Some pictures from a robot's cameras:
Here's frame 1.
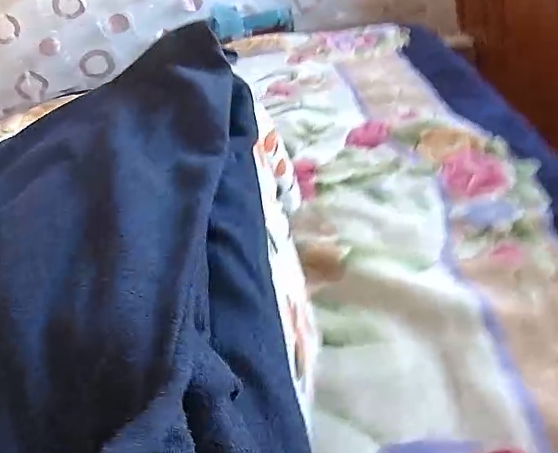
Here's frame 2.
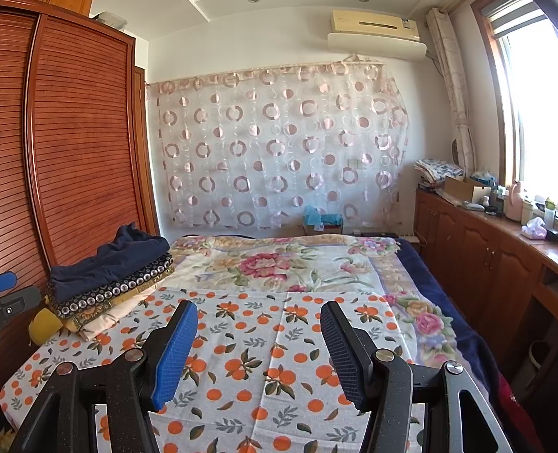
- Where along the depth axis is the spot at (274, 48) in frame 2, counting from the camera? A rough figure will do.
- Close to 1.79m.
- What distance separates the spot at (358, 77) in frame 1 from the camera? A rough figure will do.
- Its depth is about 0.96m.
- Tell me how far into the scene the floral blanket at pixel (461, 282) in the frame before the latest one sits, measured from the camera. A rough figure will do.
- That's 0.45m.
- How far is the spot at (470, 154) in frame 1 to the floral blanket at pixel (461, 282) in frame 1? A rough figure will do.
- Somewhere around 0.27m.
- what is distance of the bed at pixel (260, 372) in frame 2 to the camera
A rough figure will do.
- Maybe 0.26m.
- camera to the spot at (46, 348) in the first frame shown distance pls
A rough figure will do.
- The depth is 0.12m.
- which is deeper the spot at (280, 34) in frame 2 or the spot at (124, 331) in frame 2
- The spot at (280, 34) in frame 2.
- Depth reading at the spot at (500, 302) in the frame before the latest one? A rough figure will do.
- Close to 0.43m.
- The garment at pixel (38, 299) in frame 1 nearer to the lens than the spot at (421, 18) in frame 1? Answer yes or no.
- yes
